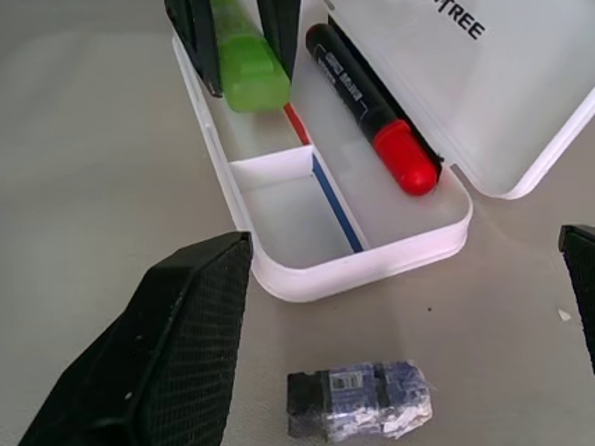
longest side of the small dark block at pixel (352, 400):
0.042 metres
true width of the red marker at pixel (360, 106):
0.015 metres
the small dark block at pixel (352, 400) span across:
0.020 metres
